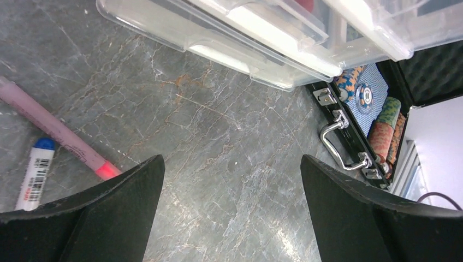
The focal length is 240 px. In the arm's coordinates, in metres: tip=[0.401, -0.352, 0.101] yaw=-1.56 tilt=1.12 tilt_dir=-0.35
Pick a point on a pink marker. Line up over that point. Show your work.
Pink marker: pixel (13, 95)
Spot straight below the gripper: (177, 161)
Gap right in the image ≈ -0.115 m
Gap up in the image ≈ 0.041 m
Image right, in the arm's axes = (cos(yaw), sin(yaw)) = (cos(-1.56), sin(-1.56)) = (0.011, -1.000)
Image up, in the arm's axes = (-sin(yaw), cos(yaw)) = (1.000, 0.011)
Move = gap right × image right + gap up × image up = -0.115 × (0.011, -1.000) + 0.041 × (1.000, 0.011) = (0.040, 0.115) m
Goal = tip + move = (0.401, -0.352) + (0.040, 0.115) = (0.441, -0.237) m
Length of the move = √(0.040² + 0.115²) = 0.122 m
Already lined up (within 0.02 m)? 0.122 ≥ 0.02, so no
